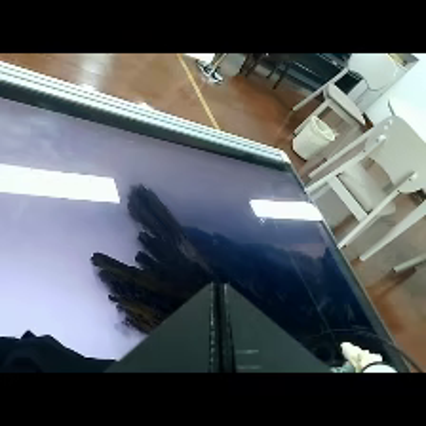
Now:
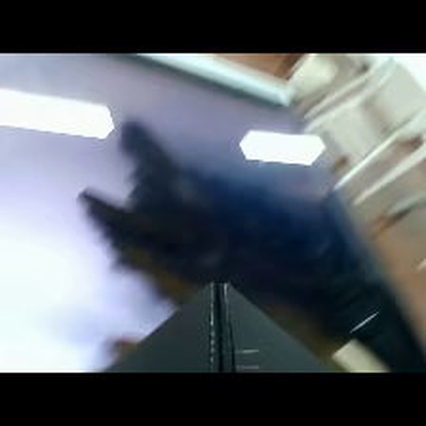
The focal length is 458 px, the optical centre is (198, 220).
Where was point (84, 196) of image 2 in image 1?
[94, 258]
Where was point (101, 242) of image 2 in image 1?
[109, 301]
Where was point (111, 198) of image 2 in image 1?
[119, 260]
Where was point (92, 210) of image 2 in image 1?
[101, 271]
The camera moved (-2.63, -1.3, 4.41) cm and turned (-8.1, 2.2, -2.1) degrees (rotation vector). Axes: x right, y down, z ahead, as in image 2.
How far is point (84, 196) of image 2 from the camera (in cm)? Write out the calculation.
Same point in image 1: (94, 258)
Lens distortion: small
Without the rotation = (94, 258) rotated by (8.1, -2.2, 2.1) degrees = (75, 189)
Disparity in x = 75 - 84 = -9 px, too small to triangulate
Depth ≈ 69.7 cm
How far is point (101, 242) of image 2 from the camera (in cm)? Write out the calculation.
Same point in image 1: (109, 301)
Lens distortion: small
Without the rotation = (109, 301) rotated by (8.1, -2.2, 2.1) degrees = (90, 232)
Disparity in x = 90 - 101 = -11 px
Pixels from centre = 90 - 198 = -108 px
Depth = (focal length * move right - pixels from centre * move ahead) / disparity = (458 * (-2.63) - (-108) * 4.41) / (-11) = (-1204.54 - (-476.28)) / (-11) = -728.26 / (-11) = 66.2 cm
